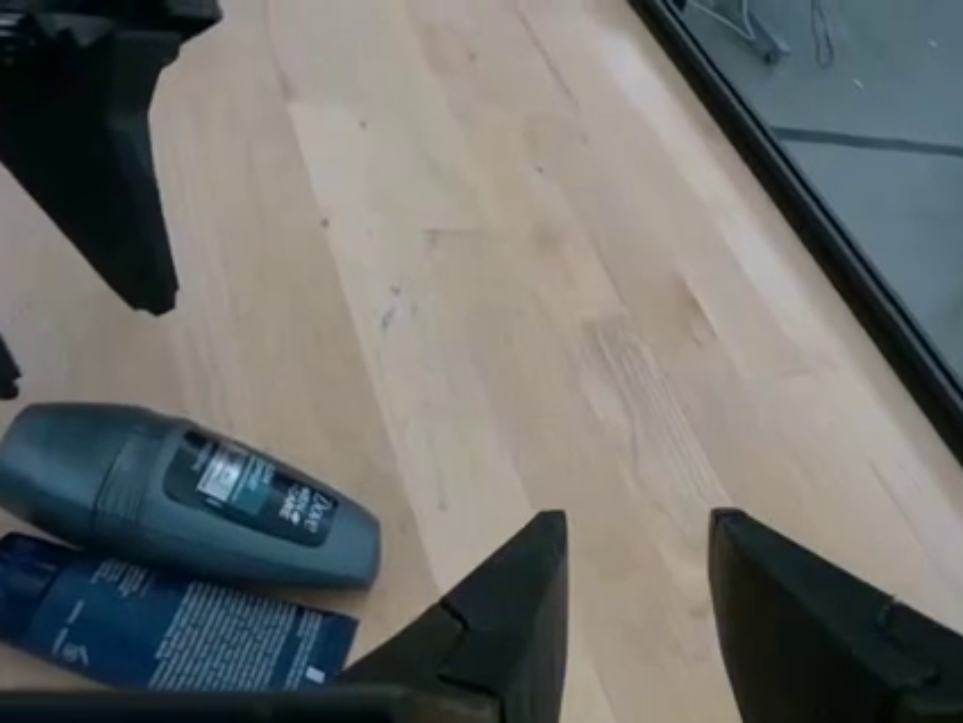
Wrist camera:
Is the bottle at (139, 626) within a radius of 400 millimetres around the gripper fingertips? Reply YES or NO.
=> YES
